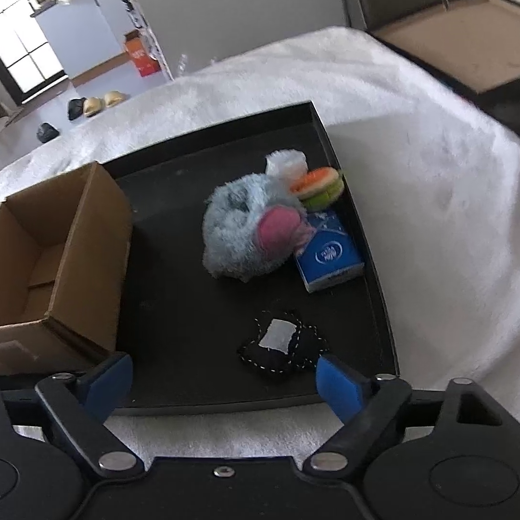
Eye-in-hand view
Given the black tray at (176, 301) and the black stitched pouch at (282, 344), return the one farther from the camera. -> Looks like the black tray.
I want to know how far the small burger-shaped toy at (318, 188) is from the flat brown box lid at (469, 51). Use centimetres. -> Around 49.5 centimetres, point to point.
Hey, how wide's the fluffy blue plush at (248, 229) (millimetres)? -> It's about 87 millimetres across.
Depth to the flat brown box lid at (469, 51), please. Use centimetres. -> 43.2 centimetres.
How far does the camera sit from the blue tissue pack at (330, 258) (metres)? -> Close to 0.275 metres.
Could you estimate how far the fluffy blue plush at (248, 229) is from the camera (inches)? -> 10.4 inches from the camera.
